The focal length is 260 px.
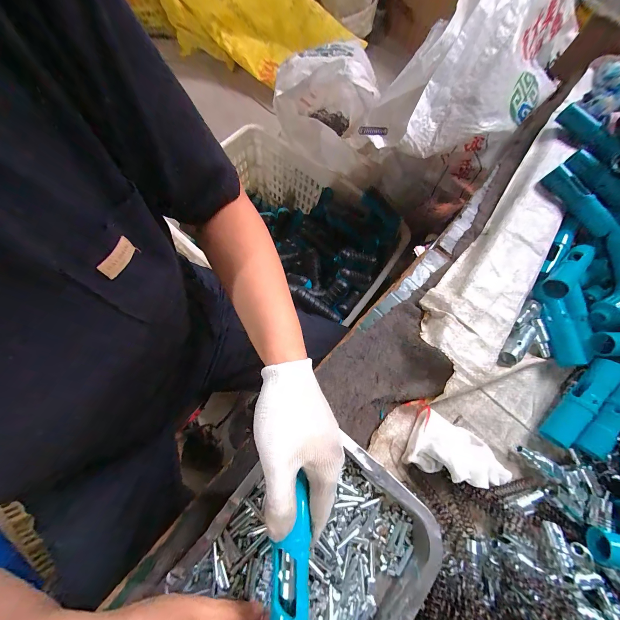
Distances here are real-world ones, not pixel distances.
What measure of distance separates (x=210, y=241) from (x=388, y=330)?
0.242 metres

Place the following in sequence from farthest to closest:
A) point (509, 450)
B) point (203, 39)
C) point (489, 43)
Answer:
point (203, 39), point (489, 43), point (509, 450)

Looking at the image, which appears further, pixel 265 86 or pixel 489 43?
pixel 265 86

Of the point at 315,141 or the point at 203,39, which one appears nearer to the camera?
the point at 315,141

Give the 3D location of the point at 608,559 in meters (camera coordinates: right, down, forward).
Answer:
(0.293, 0.245, 0.259)

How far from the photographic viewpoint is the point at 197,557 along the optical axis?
9.75 inches

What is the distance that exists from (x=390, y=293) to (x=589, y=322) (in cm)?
26.2

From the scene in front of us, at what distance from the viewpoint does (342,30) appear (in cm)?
112.4

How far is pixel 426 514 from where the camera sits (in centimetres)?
25.3

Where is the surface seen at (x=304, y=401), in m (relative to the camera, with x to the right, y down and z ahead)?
(-0.005, 0.073, 0.210)

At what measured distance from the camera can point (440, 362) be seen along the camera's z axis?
31.6 cm

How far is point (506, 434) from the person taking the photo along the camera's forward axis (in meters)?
0.330

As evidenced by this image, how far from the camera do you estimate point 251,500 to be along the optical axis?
10.31 inches

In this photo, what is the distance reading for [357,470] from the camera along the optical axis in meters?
0.282

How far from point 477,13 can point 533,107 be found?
0.616ft

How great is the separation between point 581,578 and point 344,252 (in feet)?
1.843

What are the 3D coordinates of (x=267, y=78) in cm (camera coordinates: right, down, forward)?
(-19.1, -103.7, 118.4)

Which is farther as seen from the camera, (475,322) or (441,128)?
(441,128)

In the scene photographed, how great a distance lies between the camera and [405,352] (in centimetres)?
33.2

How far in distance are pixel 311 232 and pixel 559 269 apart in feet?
1.657

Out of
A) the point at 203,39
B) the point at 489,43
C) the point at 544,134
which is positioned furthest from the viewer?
the point at 203,39

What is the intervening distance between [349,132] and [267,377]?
2.790 feet

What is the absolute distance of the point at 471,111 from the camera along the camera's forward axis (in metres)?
0.445
